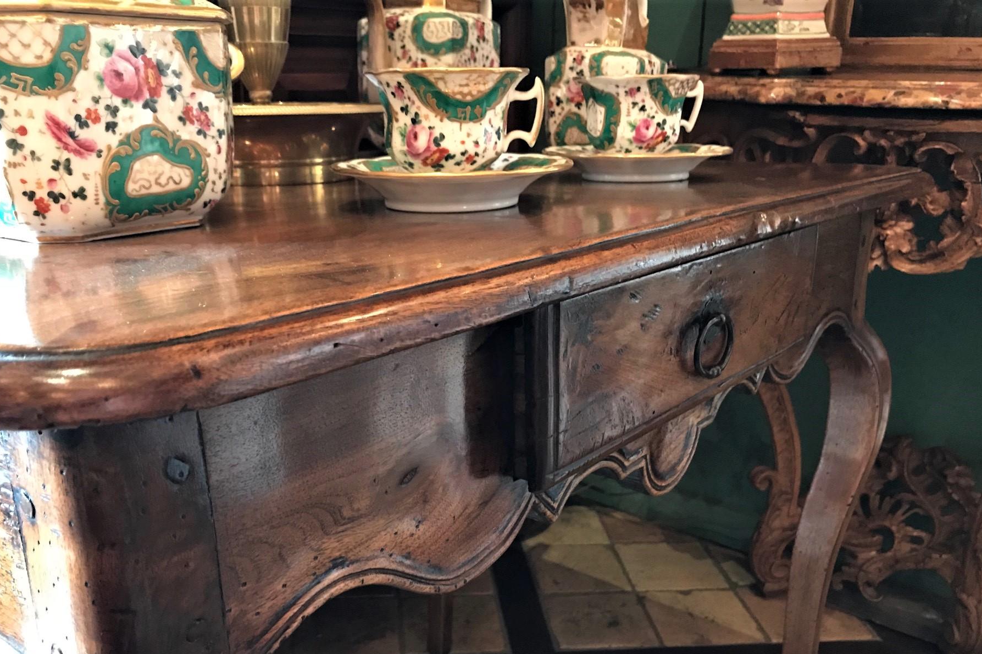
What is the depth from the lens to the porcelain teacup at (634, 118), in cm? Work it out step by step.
Edge pixels: (583, 116), (699, 112)
True size across the view ≈ 9.7 cm
Apparent size = √((699 − 583)² + (116 − 112)²) = 116 px
Focal length ≈ 880 px
Distance = focal length × true size ÷ apparent size = 880 × 9.7 ÷ 116 = 73.6 cm
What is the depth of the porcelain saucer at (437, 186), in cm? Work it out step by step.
Edge pixels: (333, 171), (573, 165)
True size across the view ≈ 16.0 cm
Apparent size = √((573 − 333)² + (171 − 165)²) = 240 px
Distance = focal length × true size ÷ apparent size = 880 × 16.0 ÷ 240 = 58.7 cm
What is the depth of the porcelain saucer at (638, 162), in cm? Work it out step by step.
Edge pixels: (547, 153), (732, 150)
True size across the view ≈ 15.3 cm
Apparent size = √((732 − 547)² + (153 − 150)²) = 185 px
Distance = focal length × true size ÷ apparent size = 880 × 15.3 ÷ 185 = 72.8 cm
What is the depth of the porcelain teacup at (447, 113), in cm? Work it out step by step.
Edge pixels: (385, 118), (543, 118)
True size across the view ≈ 10.6 cm
Apparent size = 543 − 385 = 158 px
Distance = focal length × true size ÷ apparent size = 880 × 10.6 ÷ 158 = 59.0 cm
